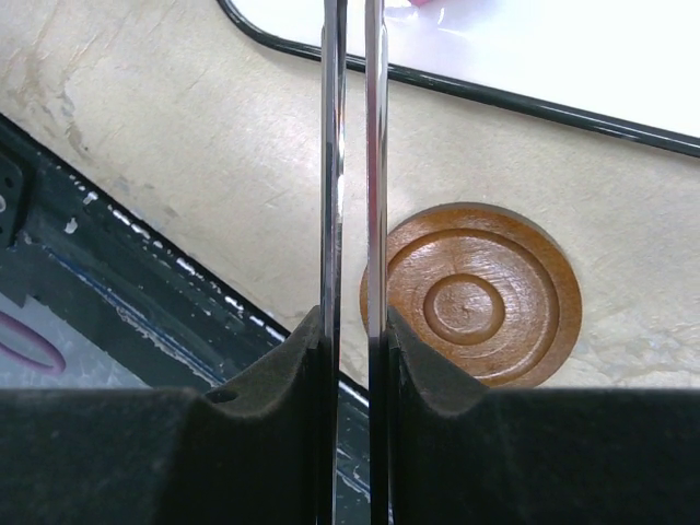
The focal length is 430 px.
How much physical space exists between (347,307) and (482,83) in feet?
0.447

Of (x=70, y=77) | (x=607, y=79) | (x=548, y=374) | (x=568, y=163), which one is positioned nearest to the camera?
(x=607, y=79)

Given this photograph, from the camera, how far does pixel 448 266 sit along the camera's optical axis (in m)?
0.214

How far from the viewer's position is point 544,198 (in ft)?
0.648

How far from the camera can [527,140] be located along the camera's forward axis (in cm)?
19.0

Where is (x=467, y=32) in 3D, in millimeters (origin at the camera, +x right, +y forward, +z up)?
(46, 176, 98)

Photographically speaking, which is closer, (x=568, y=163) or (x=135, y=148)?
(x=568, y=163)

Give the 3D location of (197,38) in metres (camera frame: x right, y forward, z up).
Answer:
(-0.081, 0.214, 0.116)

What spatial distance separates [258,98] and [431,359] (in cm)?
17.5

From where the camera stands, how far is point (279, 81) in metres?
0.211

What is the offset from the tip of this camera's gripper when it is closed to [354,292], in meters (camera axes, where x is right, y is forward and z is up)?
(0.000, 0.096, 0.002)

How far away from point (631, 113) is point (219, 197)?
0.672 ft

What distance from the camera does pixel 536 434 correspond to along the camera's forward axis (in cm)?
3.2

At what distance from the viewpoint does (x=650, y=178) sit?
0.182m

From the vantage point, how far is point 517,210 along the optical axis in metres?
0.203

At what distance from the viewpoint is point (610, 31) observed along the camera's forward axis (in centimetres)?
16.4

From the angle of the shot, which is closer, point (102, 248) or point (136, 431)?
point (136, 431)

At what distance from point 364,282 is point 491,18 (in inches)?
5.32

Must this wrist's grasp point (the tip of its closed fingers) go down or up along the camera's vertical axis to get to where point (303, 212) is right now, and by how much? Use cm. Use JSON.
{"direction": "up", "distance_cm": 4.6}

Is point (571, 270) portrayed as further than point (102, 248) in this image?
No

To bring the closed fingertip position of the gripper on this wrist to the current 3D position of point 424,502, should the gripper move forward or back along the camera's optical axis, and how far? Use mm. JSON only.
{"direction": "back", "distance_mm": 85}

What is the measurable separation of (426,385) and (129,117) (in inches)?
9.53

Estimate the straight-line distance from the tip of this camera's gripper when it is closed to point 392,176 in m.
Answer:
0.090

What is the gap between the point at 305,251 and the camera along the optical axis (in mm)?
244

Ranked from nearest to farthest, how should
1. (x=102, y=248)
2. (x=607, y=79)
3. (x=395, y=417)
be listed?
(x=395, y=417), (x=607, y=79), (x=102, y=248)

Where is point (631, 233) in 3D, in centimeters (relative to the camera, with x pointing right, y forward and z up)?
(12.4, 19.3, 1.6)

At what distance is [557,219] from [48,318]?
0.351m
